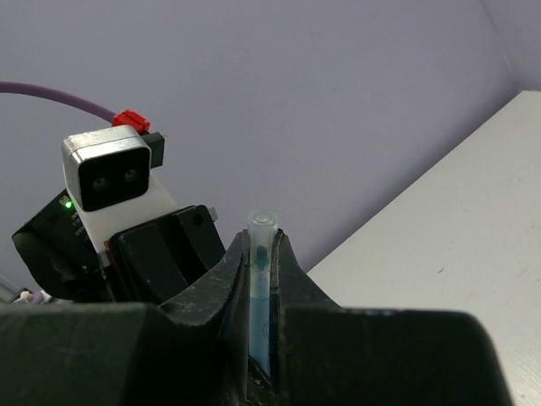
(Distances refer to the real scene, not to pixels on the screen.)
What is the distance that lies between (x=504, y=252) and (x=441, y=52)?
1.359 feet

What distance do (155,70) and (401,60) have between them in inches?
17.87

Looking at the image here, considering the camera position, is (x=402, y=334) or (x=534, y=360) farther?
(x=534, y=360)

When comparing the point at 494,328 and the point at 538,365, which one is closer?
the point at 538,365

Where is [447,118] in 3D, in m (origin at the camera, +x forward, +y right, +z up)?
(0.730, 0.371, 0.177)

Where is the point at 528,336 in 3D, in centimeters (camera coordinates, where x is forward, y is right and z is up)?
(39.0, 28.9, -14.9)

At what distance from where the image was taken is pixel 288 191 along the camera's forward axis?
711 mm

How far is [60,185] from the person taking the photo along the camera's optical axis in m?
0.614

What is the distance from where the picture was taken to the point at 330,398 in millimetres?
29

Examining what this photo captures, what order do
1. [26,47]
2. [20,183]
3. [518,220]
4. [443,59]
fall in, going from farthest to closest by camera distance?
[443,59] → [20,183] → [26,47] → [518,220]

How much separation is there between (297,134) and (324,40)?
6.88 inches

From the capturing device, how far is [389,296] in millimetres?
560

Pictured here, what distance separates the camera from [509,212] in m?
0.519

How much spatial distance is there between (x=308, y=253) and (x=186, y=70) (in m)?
0.438

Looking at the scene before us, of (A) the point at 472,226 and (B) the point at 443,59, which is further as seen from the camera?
(B) the point at 443,59

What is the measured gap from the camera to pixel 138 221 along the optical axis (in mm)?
220

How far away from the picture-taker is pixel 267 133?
66.4 centimetres

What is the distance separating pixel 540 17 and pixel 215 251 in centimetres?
69.7

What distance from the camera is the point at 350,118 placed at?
68.7 cm

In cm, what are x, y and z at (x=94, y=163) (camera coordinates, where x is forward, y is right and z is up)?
(18.9, -9.4, 2.1)

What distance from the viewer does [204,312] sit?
0.234 ft

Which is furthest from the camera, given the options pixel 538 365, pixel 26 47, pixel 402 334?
pixel 26 47

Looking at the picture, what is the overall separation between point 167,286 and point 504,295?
1.421 ft
